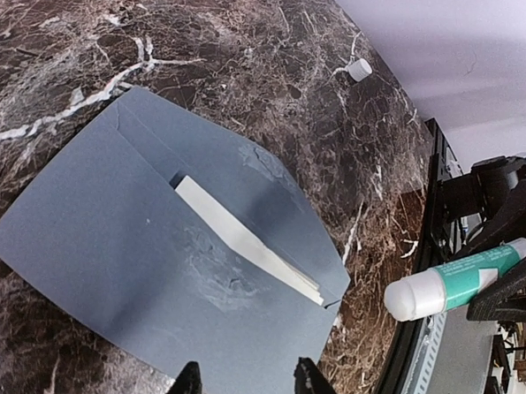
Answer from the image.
[request] Hit the small white cylinder at (359, 70) from its right side, as seen in the image: would it move toward the picture's middle?
[1] no
[2] yes
[reply] [2]
[request] Which edge of the image, right or left, is the gripper closer to than the small white cylinder at (359, 70) is?
[1] left
[2] right
[reply] [1]
